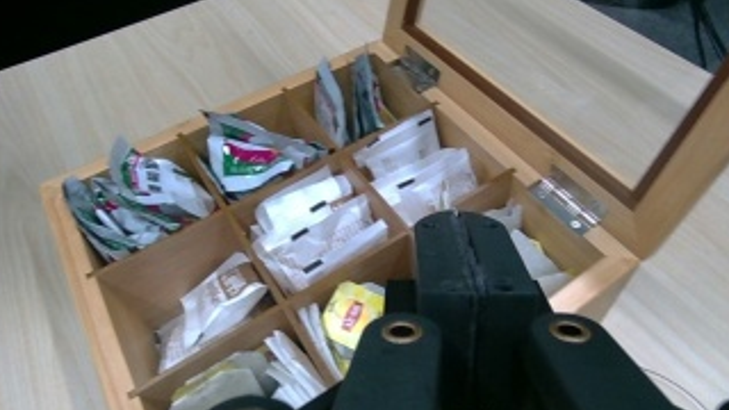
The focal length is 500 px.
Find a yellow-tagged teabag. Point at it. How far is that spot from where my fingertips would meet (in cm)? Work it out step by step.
Where the fingertips would meet: at (450, 246), depth ≈ 11.2 cm
Yellow-tagged teabag: at (356, 304), depth ≈ 23.5 cm
Ahead = object depth - fingertip depth = 23.5 - 11.2 = 12.3 cm
Right of the fingertips ≈ -3.5 cm
Down from the fingertips ≈ 3.4 cm
Distance = √(ahead² + right² + down²) = √(12.3² + (-3.5)² + 3.4²) = 13.2 cm
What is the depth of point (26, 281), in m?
0.323
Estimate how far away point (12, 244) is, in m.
0.341
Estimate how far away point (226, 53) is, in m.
0.468
